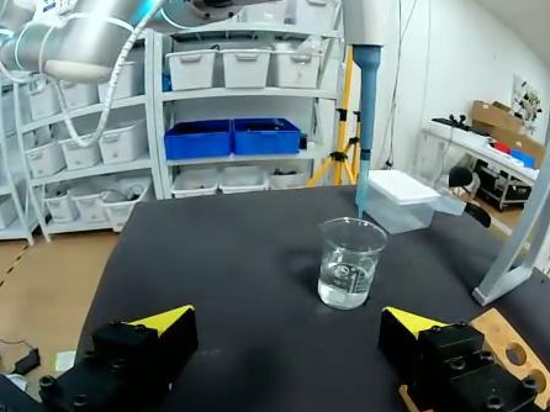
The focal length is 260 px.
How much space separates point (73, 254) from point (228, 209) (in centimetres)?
170.6

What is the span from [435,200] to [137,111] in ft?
6.842

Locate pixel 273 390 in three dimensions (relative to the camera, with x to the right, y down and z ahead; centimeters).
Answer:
(-0.4, 15.2, 17.6)

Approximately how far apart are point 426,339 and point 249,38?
6.750ft

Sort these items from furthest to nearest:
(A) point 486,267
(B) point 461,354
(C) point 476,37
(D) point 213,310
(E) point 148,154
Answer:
(C) point 476,37 → (E) point 148,154 → (A) point 486,267 → (D) point 213,310 → (B) point 461,354

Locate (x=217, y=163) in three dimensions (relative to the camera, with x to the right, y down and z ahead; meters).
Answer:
(-0.443, -0.329, 1.960)

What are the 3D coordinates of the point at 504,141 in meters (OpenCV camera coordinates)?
(2.595, -0.790, 2.028)

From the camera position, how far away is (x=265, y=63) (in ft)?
4.386

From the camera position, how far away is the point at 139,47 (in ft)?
4.889

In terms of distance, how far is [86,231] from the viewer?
5.555ft

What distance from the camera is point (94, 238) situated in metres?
1.615

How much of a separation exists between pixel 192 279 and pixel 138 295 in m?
0.072

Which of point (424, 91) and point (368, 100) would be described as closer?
point (368, 100)

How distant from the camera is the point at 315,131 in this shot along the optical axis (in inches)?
83.44

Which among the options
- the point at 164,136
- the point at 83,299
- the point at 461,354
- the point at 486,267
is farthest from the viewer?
the point at 164,136

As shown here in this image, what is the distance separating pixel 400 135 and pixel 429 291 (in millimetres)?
2506

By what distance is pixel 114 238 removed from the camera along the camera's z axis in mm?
1624

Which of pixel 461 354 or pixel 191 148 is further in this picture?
pixel 191 148

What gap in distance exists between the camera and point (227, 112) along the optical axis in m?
2.006

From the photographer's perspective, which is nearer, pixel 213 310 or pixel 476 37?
pixel 213 310

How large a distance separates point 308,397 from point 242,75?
1513mm

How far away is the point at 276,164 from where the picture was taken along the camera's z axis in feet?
6.956

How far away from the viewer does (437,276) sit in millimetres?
296
